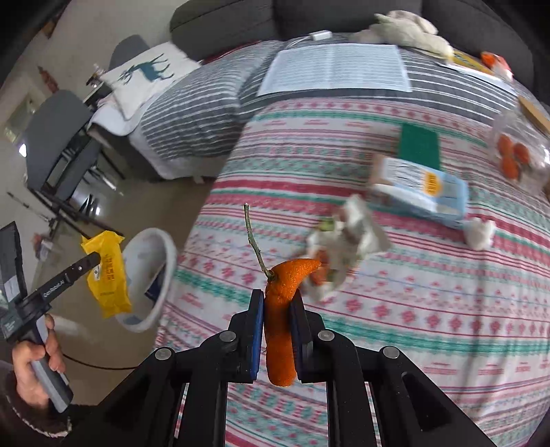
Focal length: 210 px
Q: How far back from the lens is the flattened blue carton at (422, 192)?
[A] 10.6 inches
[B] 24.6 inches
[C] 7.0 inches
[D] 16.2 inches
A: C
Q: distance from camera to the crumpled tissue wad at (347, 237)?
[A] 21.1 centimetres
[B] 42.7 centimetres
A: A
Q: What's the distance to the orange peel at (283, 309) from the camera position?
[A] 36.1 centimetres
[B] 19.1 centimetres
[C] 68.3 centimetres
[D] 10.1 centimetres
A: D
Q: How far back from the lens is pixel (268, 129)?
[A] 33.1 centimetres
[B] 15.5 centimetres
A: A
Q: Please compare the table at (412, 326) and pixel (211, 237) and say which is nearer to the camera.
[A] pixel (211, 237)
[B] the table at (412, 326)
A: B
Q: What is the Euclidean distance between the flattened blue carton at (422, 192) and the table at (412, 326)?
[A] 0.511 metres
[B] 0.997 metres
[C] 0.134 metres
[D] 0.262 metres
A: C
